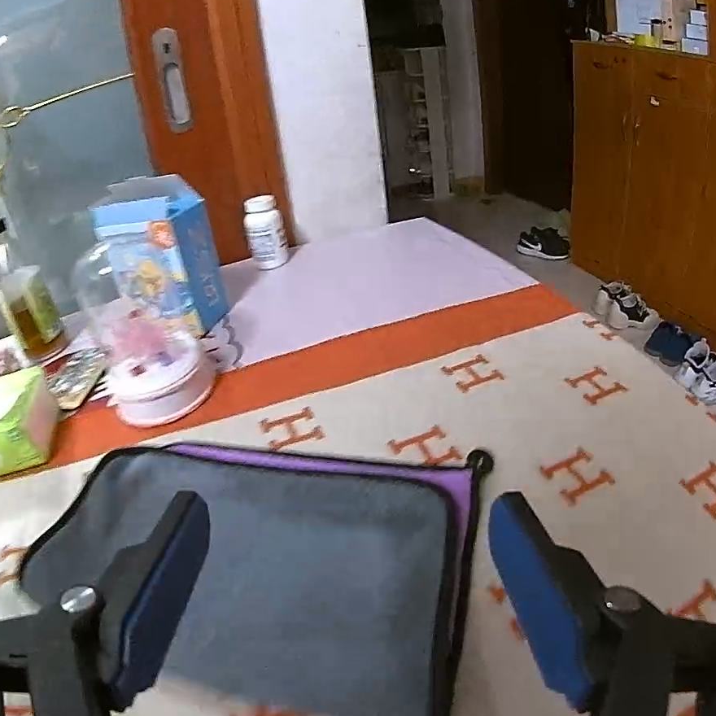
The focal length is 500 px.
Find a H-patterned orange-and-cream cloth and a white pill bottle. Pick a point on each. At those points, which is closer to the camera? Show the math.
H-patterned orange-and-cream cloth: at (633, 477), depth ~ 33.0 cm
White pill bottle: at (263, 220), depth ~ 67.2 cm
Depths: 33.0 < 67.2
Closer: H-patterned orange-and-cream cloth
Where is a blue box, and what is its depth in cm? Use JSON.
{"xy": [163, 212], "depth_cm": 49.3}
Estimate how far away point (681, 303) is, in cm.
160.7
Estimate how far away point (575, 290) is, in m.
2.057
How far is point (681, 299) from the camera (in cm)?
160.2
